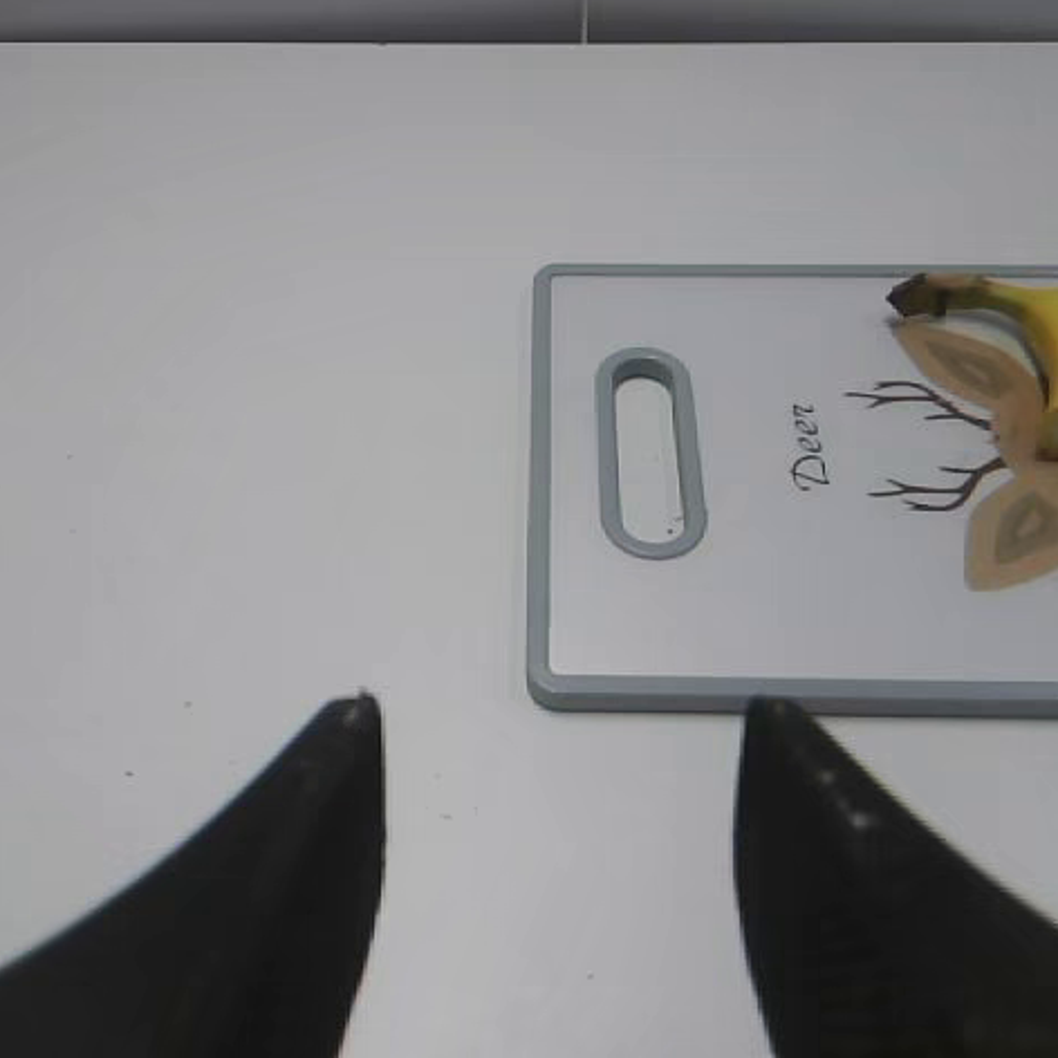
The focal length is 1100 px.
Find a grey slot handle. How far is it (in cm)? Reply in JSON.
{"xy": [626, 364], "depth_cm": 47.4}
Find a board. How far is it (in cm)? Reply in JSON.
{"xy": [864, 559], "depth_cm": 40.7}
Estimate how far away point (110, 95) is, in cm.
62.5
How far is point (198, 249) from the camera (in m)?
0.53
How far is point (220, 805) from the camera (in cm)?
9.1
